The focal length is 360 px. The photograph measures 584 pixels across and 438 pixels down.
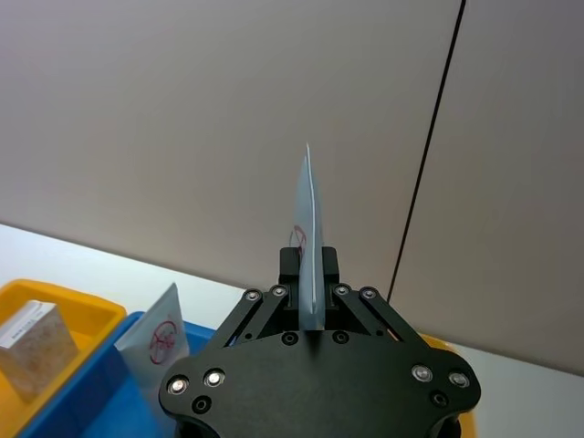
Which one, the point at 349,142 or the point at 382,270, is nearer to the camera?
the point at 349,142

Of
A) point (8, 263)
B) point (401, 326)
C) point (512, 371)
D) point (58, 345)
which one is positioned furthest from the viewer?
point (8, 263)

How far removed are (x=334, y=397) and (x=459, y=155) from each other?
31.5 cm

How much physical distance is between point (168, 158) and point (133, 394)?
11.60 inches

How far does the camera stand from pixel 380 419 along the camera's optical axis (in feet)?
0.298

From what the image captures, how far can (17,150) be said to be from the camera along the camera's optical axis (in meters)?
0.558

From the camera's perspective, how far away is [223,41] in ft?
1.187

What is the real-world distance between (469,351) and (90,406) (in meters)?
0.475

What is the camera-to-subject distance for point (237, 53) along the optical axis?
36.4cm

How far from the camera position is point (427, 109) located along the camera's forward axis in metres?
0.336

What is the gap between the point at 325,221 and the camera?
447 mm

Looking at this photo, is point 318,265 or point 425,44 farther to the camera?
point 425,44

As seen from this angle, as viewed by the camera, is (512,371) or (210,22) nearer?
(210,22)

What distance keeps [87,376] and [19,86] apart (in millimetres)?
395

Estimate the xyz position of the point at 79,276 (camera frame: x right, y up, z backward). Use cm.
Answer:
(-35.4, -9.7, -58.9)

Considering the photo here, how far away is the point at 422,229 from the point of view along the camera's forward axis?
0.410m

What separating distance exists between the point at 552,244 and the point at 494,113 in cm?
16.0

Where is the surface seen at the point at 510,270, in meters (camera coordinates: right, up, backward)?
(0.247, -0.061, -0.405)

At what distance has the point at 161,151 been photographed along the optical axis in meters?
0.468

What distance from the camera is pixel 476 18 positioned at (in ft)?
0.939

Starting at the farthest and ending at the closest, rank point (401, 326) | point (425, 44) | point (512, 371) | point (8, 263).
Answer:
point (8, 263) > point (512, 371) > point (425, 44) > point (401, 326)

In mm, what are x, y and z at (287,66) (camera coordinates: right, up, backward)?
(-6, 150, -355)

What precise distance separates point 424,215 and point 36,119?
1.779ft
